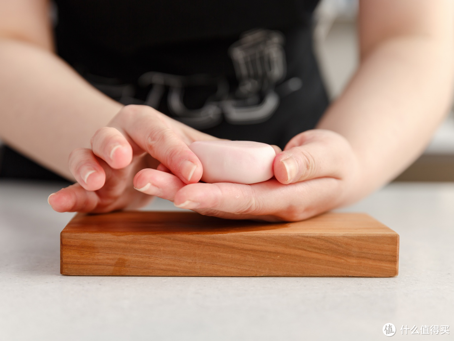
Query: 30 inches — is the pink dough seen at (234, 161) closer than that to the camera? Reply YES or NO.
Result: YES
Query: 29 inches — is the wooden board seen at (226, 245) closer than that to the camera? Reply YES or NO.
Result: YES
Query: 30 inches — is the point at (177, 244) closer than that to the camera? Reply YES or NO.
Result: YES
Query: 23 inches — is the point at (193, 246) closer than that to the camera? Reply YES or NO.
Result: YES
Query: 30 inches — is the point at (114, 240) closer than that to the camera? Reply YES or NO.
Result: YES
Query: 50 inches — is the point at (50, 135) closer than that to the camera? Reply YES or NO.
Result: YES
